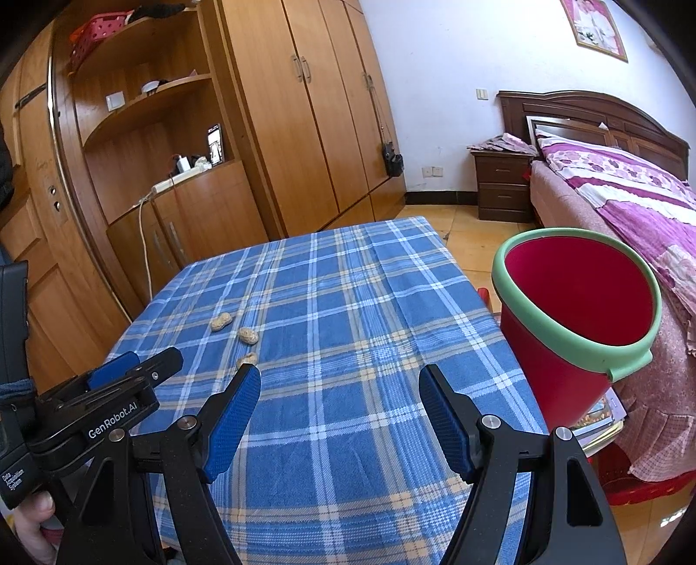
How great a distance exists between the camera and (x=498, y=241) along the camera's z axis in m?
1.447

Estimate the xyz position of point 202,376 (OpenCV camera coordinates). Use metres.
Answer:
(-0.158, 0.090, 0.265)

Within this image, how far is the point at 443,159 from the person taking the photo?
1.896m

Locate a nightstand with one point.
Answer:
(502, 187)

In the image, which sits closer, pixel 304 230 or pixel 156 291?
pixel 156 291

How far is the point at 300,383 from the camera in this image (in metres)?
0.235

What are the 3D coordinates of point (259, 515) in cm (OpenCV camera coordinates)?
(-5.8, 15.3, 13.5)

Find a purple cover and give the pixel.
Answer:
[631,191]

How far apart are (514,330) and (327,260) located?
29.6 cm

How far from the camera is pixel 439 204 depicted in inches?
84.26

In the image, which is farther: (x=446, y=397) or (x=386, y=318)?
(x=386, y=318)

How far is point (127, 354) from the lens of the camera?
0.578 feet

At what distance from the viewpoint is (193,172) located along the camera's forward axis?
2.472 ft

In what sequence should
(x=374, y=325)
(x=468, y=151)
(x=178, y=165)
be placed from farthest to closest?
(x=468, y=151)
(x=178, y=165)
(x=374, y=325)

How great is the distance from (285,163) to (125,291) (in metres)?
0.851

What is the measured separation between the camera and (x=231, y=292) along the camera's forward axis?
1.363ft

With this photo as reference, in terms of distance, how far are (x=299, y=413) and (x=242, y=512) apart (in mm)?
98

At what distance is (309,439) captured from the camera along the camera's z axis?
185mm

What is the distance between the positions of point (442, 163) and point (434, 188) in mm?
246
